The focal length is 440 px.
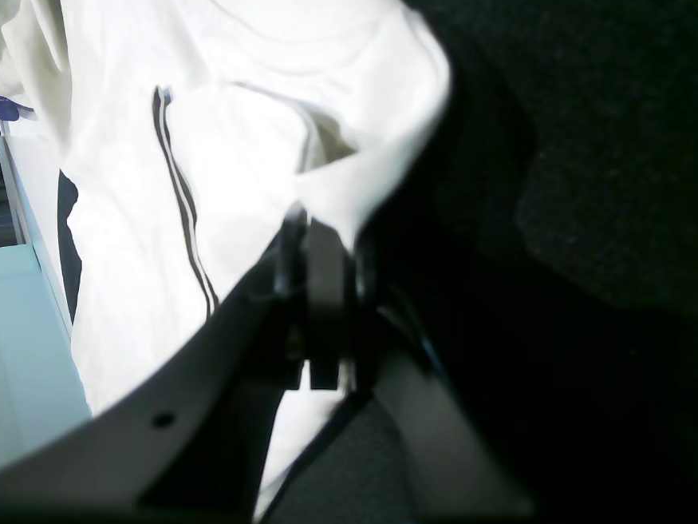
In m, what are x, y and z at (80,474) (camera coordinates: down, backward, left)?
(0.024, -0.048, 0.030)

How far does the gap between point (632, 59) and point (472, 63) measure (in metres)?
0.029

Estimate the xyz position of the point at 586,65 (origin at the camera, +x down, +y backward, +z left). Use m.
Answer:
(-0.035, -0.078, -0.042)

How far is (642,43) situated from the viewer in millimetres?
72

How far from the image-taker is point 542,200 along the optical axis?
0.089 metres

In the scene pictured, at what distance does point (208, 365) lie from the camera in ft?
0.220

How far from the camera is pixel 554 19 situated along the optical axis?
0.265 ft

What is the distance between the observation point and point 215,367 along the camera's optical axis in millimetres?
67

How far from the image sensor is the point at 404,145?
99 millimetres

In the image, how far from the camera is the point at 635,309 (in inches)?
3.13

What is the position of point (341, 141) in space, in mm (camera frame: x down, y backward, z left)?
(-32, -118, 2)

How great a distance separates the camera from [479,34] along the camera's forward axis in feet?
0.303

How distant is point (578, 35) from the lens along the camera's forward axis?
0.257 feet
